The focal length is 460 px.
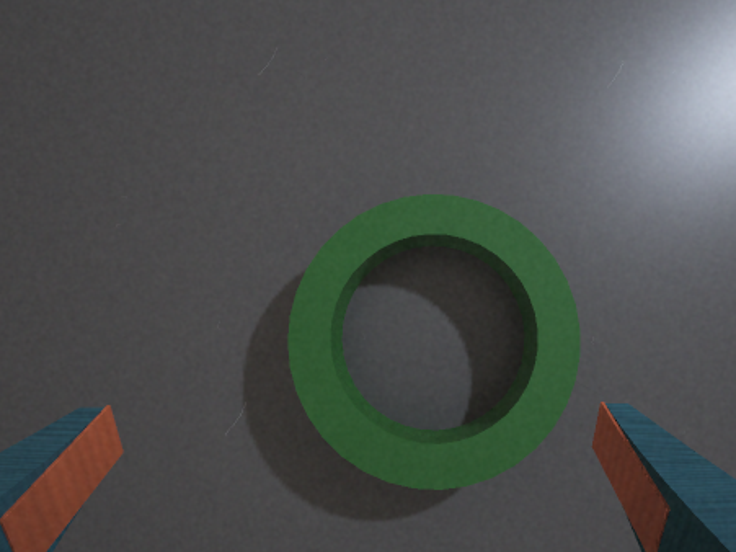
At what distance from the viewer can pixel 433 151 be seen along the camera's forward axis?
0.201 metres

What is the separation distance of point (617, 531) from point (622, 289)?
9.6cm

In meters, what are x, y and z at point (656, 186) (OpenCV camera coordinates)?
(0.125, -0.039, 0.187)

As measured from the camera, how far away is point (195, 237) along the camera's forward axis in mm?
210

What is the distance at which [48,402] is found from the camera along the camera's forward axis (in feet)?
0.685

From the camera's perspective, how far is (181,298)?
20.7 centimetres

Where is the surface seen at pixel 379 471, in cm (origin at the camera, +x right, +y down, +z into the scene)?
(0.5, 6.9, 16.4)

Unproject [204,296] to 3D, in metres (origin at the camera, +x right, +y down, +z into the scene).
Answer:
(-0.068, 0.008, 0.206)

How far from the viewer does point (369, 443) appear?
6.54 inches

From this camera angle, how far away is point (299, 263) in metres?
0.203

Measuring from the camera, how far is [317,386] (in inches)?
6.73

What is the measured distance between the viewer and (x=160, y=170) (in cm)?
21.6

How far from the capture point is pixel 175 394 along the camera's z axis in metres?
0.202
